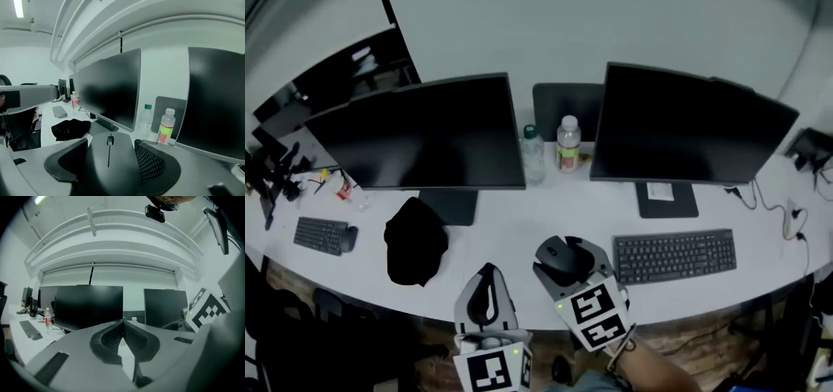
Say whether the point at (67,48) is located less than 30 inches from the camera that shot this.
nope
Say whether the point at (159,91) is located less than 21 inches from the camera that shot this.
nope
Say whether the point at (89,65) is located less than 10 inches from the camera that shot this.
nope
